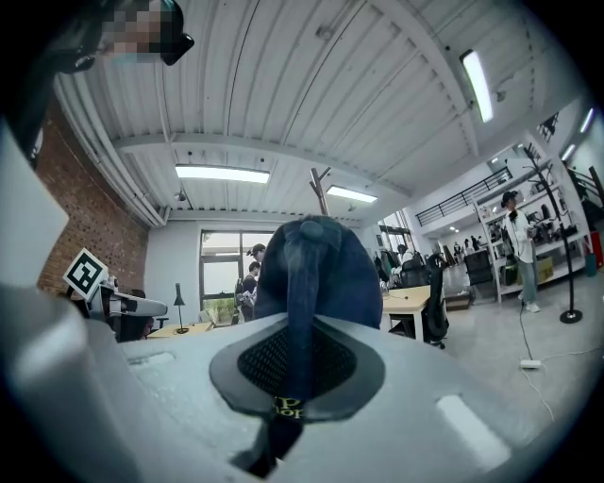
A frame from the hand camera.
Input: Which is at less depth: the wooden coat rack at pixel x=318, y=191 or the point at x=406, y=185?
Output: wooden coat rack at pixel x=318, y=191
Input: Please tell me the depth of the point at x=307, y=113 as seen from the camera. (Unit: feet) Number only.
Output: 4.2
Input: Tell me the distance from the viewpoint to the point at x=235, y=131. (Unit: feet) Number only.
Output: 4.4
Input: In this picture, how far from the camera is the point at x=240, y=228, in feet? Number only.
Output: 10.5
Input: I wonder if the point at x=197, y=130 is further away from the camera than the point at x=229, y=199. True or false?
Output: false
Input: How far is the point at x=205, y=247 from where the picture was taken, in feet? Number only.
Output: 9.4
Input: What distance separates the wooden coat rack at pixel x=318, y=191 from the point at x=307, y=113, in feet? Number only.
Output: 4.5
